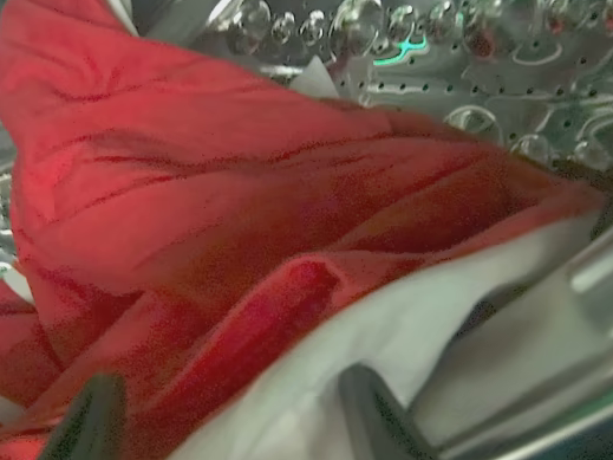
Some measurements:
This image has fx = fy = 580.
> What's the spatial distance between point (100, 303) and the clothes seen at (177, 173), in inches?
~2.2 in
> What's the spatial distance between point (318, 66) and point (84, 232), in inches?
~4.9 in
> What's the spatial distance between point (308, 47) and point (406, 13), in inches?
~1.8 in
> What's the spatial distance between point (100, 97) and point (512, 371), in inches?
~6.0 in
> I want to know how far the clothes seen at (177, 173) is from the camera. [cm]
~17.1 cm
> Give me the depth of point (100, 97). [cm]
~19.2 cm
